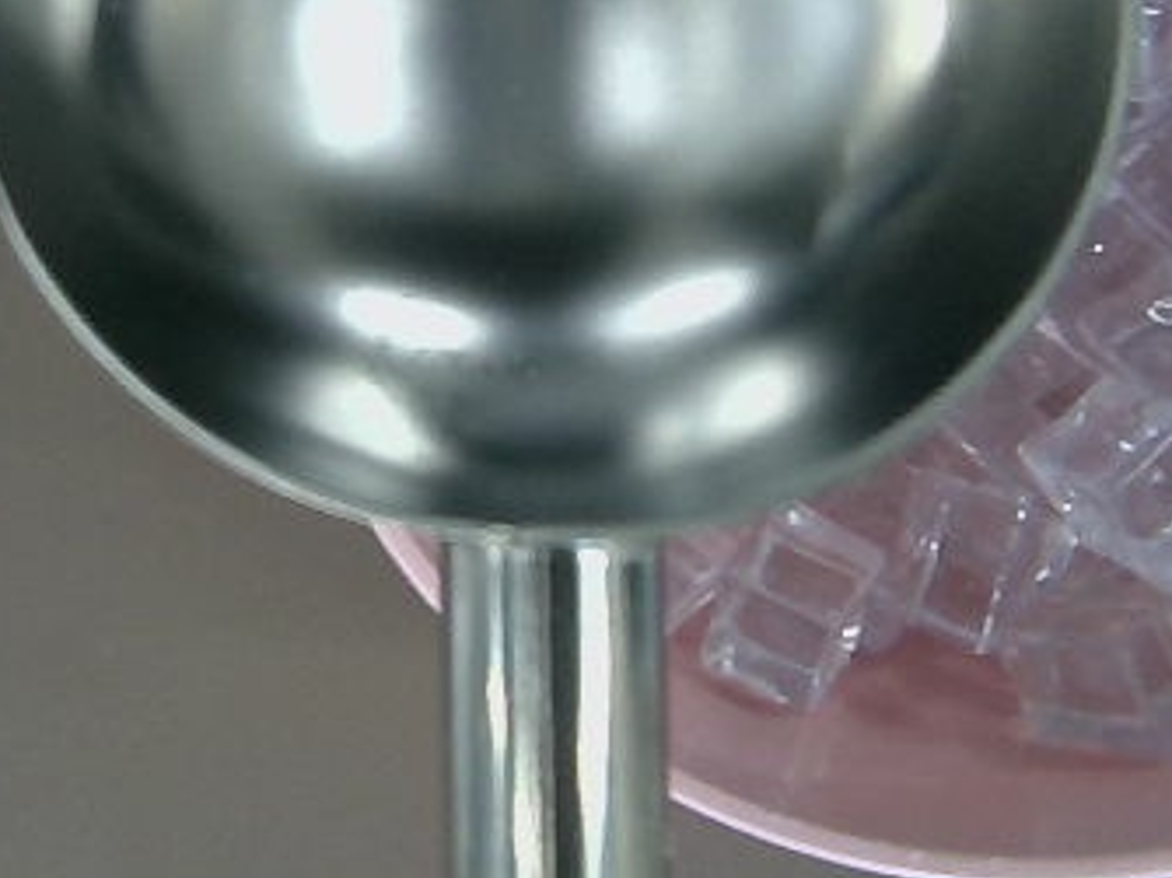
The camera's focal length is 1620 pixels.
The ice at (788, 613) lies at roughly 25.5 cm from the camera.
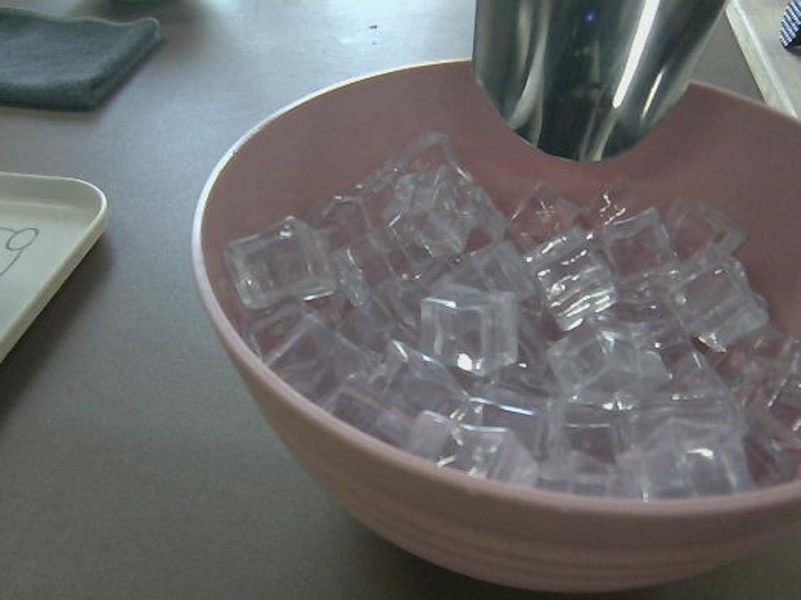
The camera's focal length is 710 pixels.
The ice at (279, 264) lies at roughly 20.4 cm from the camera.
